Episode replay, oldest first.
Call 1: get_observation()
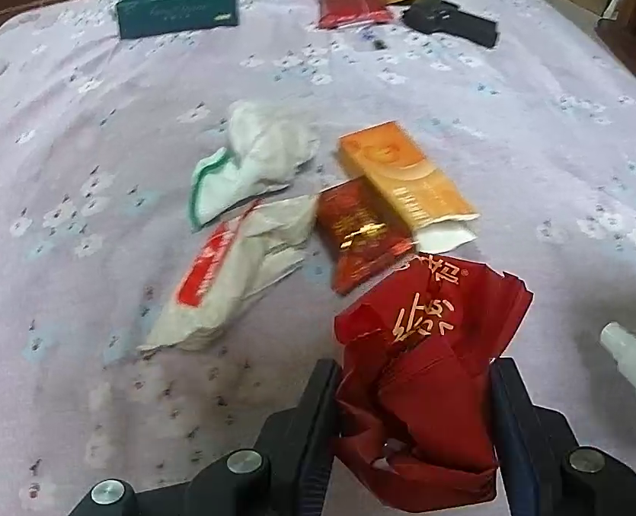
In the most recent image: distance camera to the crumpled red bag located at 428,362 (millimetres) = 109
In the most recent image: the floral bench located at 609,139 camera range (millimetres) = 365
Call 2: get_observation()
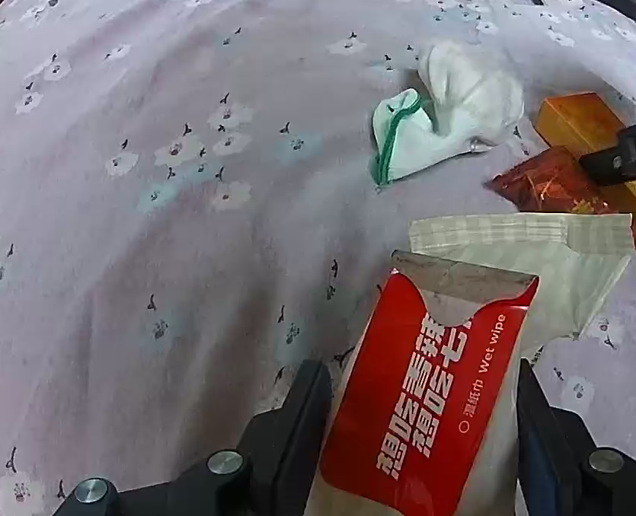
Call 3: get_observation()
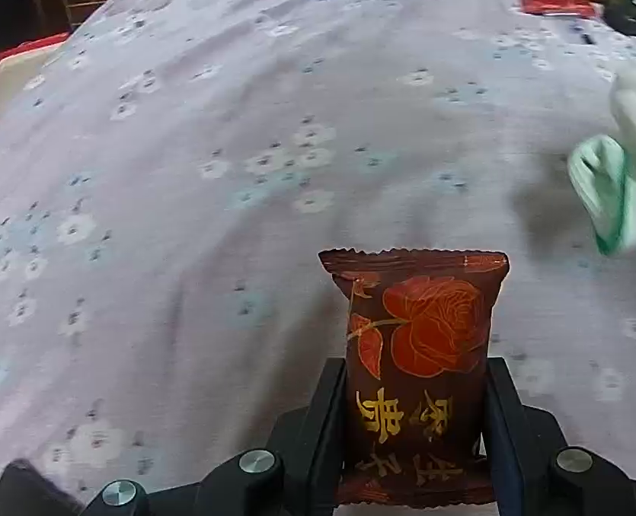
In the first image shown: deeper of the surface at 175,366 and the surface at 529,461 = surface at 175,366
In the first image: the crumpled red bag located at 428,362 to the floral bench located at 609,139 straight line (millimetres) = 378
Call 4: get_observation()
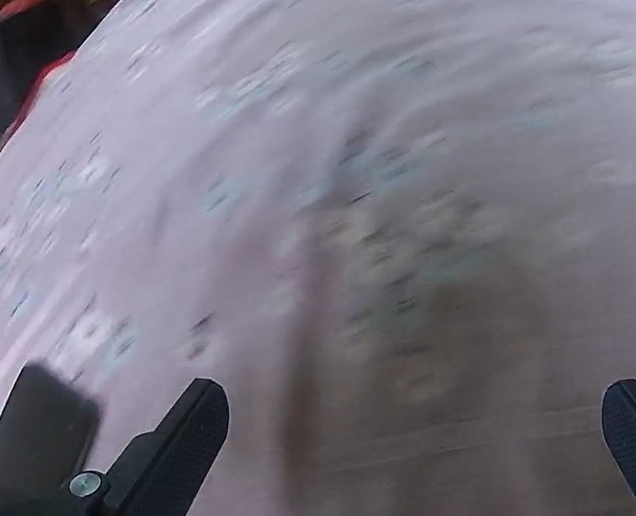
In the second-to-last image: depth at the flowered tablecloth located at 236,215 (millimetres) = 269
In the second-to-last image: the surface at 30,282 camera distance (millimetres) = 255
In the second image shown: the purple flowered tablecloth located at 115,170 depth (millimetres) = 244
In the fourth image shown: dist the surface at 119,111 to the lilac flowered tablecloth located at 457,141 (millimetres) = 278
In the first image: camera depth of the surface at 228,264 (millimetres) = 226
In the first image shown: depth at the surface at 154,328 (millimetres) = 250
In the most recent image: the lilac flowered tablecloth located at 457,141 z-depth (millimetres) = 223
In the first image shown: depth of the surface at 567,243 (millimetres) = 286
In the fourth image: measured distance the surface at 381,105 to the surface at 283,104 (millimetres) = 65
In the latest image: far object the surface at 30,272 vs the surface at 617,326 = surface at 30,272
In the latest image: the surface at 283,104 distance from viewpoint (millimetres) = 283
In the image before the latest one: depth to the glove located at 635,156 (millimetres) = 176
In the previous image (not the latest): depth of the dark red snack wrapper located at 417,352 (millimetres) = 100
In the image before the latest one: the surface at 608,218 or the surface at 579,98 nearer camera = surface at 608,218
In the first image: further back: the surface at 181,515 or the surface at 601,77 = surface at 601,77
